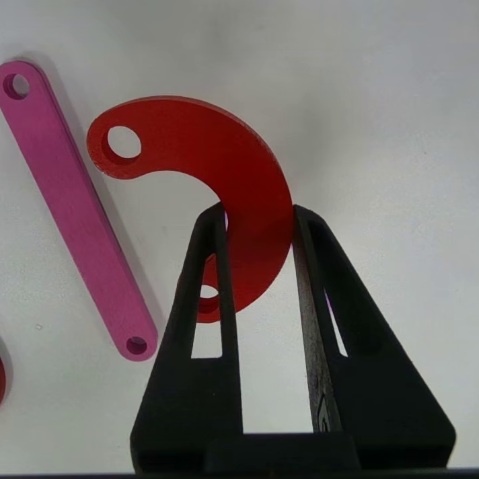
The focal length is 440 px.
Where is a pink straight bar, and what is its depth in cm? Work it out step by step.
Position in the image: (31, 109)
Edge pixels: (8, 61), (149, 356)
Size in the image = √((149 - 8)² + (356 - 61)²) = 327 px
Actual size ≈ 12.8 cm
Depth = focal length · actual size / size in the image = 440 · 12.8 / 327 = 17.2 cm
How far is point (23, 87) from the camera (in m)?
0.16
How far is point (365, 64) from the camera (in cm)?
15.9
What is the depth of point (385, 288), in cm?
18.9
